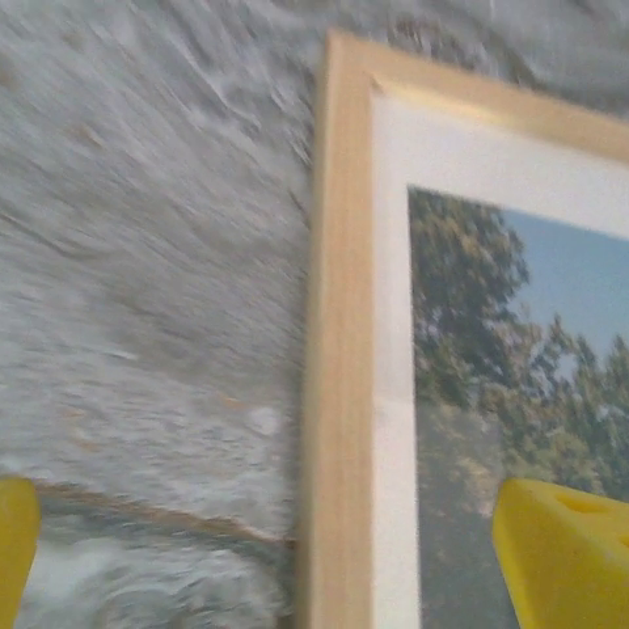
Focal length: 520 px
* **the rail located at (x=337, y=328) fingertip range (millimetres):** 113
